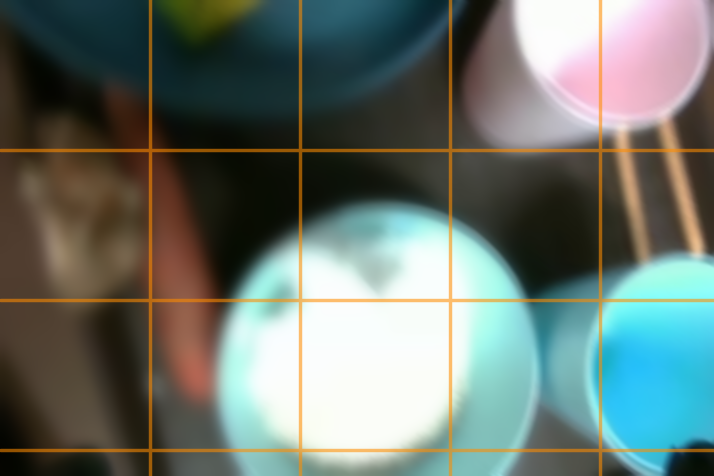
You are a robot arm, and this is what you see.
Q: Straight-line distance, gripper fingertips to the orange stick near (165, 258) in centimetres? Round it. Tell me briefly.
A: The straight-line distance between the gripper tips and the orange stick near (165, 258) is 15 centimetres.
